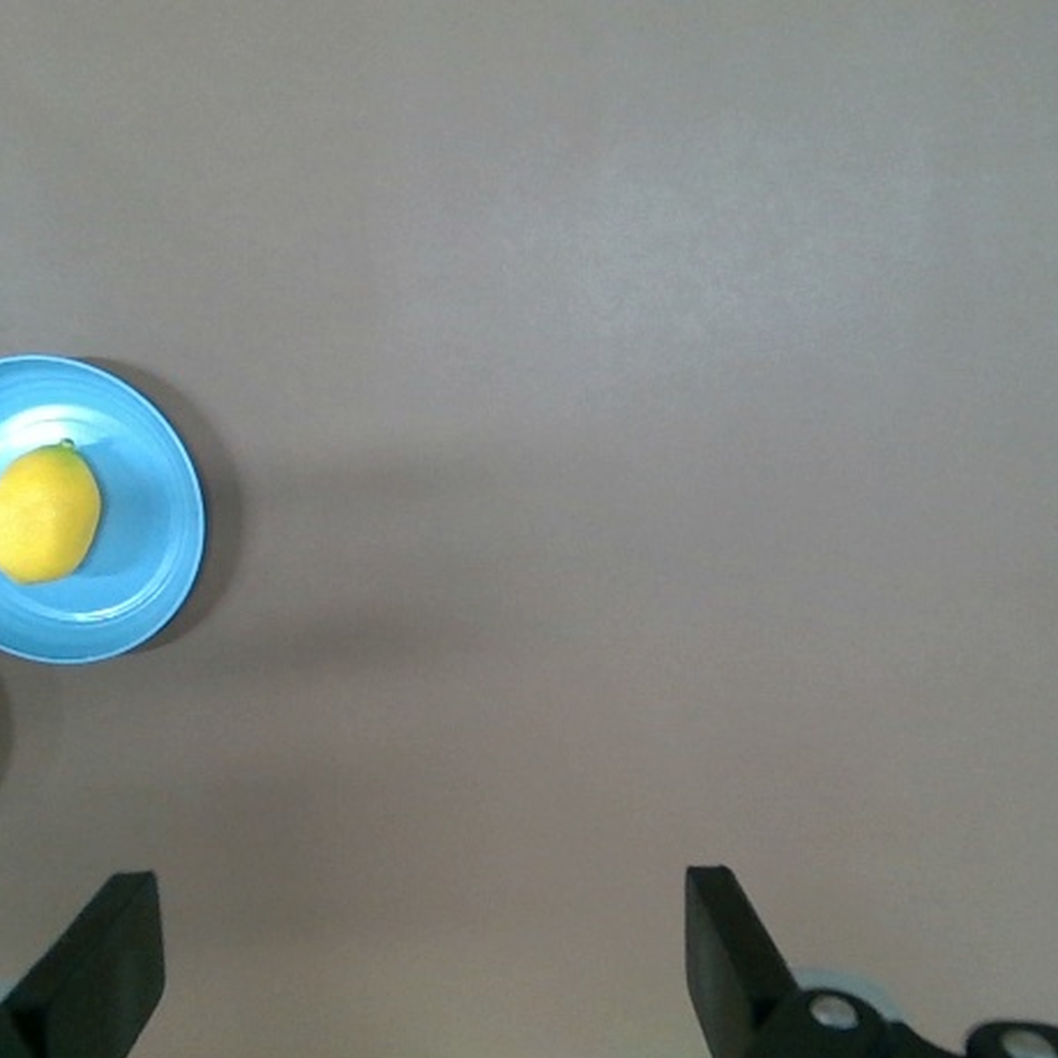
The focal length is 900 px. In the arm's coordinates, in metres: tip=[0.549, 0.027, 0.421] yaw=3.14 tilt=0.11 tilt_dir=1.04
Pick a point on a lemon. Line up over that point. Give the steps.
Lemon: at (42, 517)
Where the gripper would land: (497, 511)
Offset right in the image ~ -0.266 m
Offset up in the image ~ 0.011 m
Image right, in the arm's axes = (cos(yaw), sin(yaw)) = (cos(3.14), sin(3.14)) = (-1.000, 0.002)
Image up, in the arm's axes = (-sin(yaw), cos(yaw)) = (-0.002, -1.000)
Move = offset right * image right + offset up * image up = -0.266 * (-1.000, 0.002) + 0.011 * (-0.002, -1.000) = (0.266, -0.012) m
Target = tip + move = (0.549, 0.027) + (0.266, -0.012) = (0.815, 0.015) m
Distance to move = sqrt(0.266**2 + (-0.012)**2) = 0.266 m
Lined up before the move (within 0.02 m)? 0.266 >= 0.02, so no
